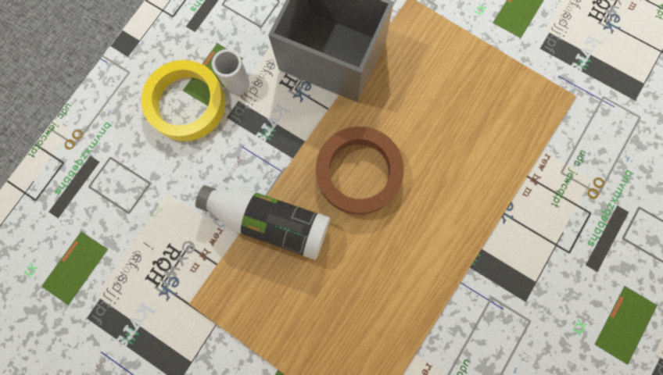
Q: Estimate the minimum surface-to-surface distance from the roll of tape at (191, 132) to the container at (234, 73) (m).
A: 0.004
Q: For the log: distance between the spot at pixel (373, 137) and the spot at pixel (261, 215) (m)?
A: 0.170
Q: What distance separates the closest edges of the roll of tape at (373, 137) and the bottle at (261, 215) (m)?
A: 0.017
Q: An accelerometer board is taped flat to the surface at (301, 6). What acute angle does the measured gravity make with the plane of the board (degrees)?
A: 0
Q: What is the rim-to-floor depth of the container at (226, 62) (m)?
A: 0.054
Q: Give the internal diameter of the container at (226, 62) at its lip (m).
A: 0.030
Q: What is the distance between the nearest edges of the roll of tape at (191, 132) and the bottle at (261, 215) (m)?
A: 0.071
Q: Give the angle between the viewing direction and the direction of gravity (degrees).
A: 10
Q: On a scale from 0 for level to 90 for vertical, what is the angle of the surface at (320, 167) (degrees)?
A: 0
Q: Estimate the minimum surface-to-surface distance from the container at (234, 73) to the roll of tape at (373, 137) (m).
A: 0.132
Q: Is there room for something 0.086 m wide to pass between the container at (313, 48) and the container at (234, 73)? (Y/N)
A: N.
